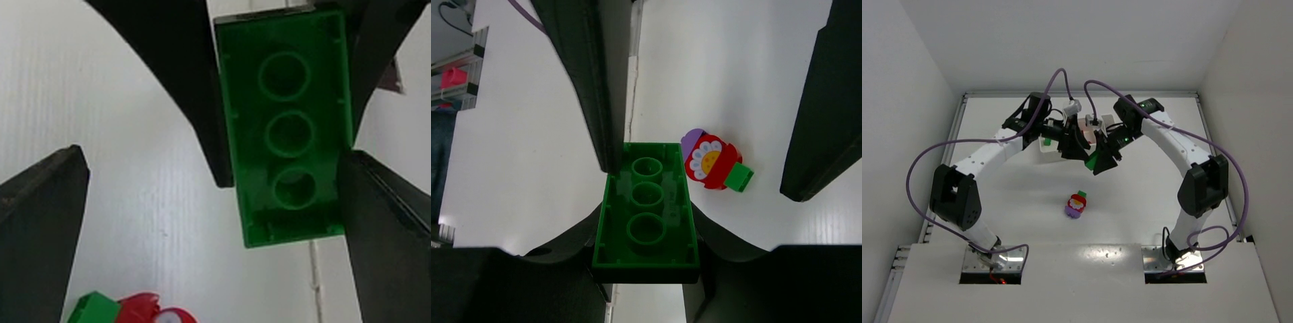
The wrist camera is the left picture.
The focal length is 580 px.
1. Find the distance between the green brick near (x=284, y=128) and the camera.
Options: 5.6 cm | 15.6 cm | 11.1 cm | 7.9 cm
15.6 cm
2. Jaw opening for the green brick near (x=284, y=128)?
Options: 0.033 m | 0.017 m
0.033 m
